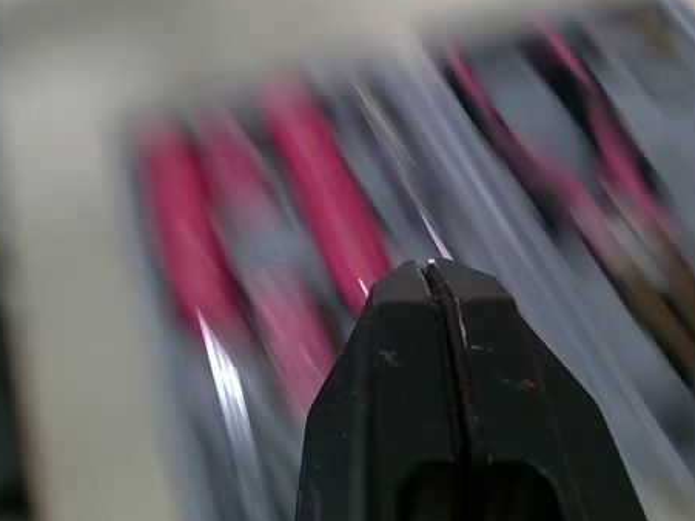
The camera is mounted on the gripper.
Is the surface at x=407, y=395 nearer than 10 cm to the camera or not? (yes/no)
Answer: Yes
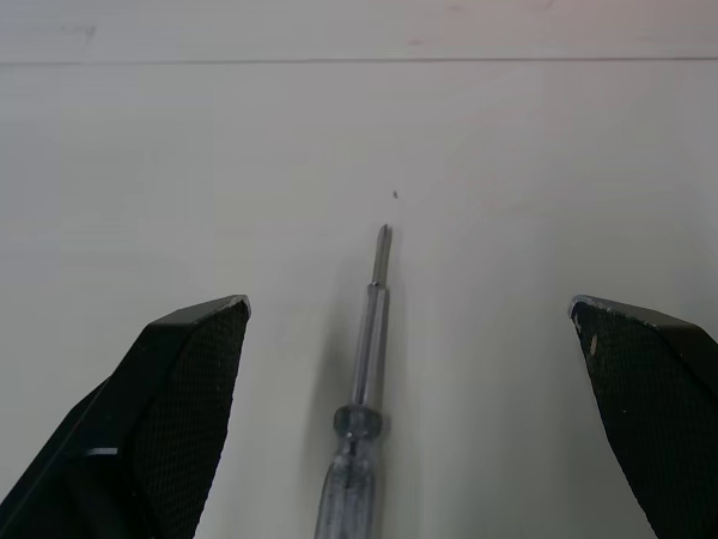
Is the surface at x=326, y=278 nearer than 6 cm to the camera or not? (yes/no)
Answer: No
